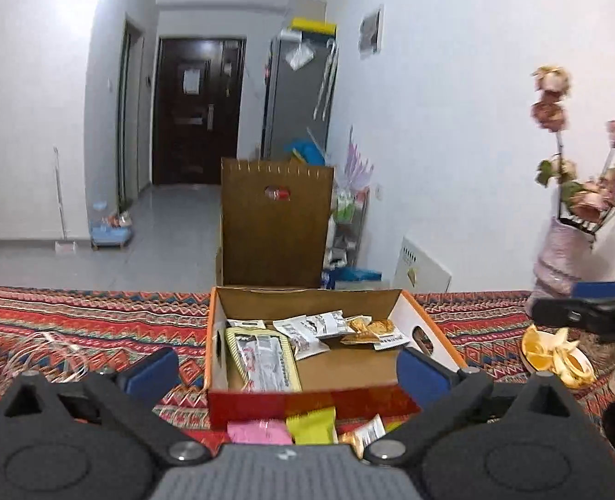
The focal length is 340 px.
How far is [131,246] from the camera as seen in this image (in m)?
2.521

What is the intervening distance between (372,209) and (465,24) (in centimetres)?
120.7

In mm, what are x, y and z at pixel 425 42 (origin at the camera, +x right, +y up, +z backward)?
(579, 1005, -1379)

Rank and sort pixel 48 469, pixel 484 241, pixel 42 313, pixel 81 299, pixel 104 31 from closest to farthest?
pixel 48 469 < pixel 42 313 < pixel 81 299 < pixel 484 241 < pixel 104 31

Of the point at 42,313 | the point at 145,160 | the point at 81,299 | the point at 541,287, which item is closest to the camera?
the point at 42,313

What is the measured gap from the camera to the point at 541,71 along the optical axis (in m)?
0.462

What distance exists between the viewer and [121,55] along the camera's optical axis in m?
2.550

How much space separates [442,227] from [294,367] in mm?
1094

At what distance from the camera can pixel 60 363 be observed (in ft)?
1.245

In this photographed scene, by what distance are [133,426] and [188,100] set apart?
474.4cm

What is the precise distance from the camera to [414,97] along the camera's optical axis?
1.534 m

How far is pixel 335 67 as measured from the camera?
8.839 feet

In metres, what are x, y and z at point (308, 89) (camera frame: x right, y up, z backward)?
(0.021, 1.393, -2.758)

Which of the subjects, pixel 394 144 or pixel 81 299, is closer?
pixel 81 299

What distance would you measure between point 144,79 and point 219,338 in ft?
13.772

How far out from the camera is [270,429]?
1.114ft

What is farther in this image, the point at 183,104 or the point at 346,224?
the point at 183,104

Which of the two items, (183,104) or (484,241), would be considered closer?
(484,241)

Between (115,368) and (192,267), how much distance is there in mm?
2025

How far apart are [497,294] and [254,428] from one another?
2.315 ft

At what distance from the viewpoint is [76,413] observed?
7.3 centimetres

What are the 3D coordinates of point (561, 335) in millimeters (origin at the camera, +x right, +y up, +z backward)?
(511, -162, -531)

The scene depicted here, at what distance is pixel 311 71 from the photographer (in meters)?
2.700
